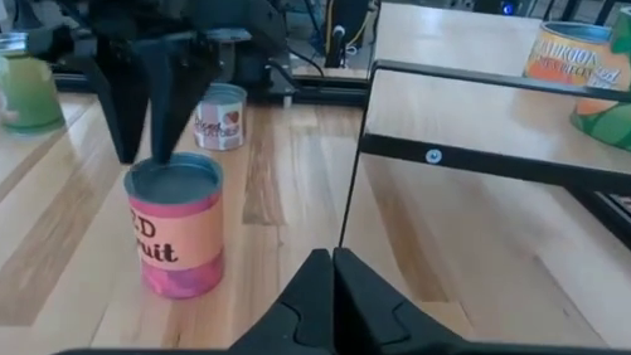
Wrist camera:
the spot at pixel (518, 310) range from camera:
12.3 inches
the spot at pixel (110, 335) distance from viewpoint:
9.8 inches
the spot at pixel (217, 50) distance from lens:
10.7 inches
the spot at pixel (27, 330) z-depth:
9.6 inches
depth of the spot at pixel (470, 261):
14.0 inches
